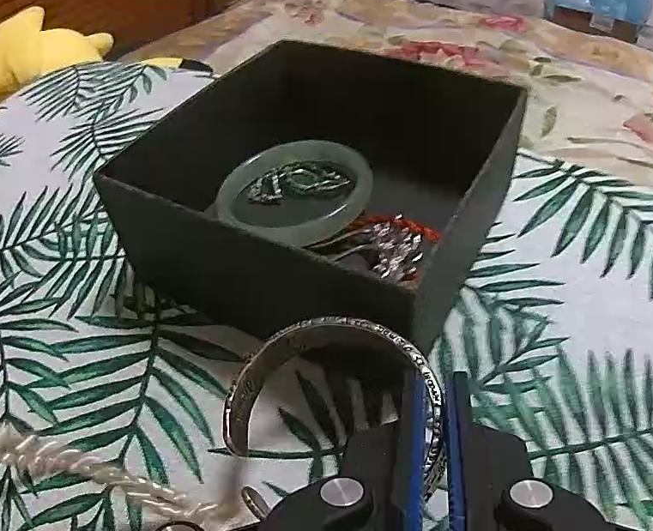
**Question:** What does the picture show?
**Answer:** A gripper is at a silver bracelet in front of an open dark box of jewelry, on a white cloth printed with green leaves.

**Question:** What's the additional depth of the point seen at 567,67 compared with the black open box seen at 267,273? (in millimeters) A rough figure will do.
**Answer:** Around 860 millimeters.

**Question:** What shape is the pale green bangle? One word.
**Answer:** Round

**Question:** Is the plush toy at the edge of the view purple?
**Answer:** No, it's yellow.

